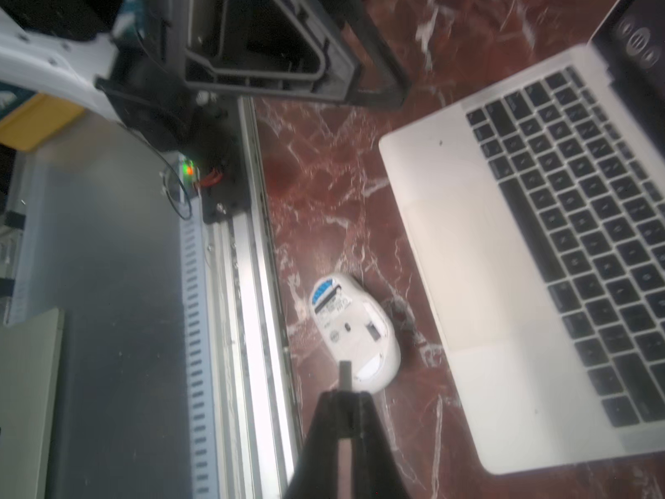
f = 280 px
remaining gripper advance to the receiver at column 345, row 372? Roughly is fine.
1 cm
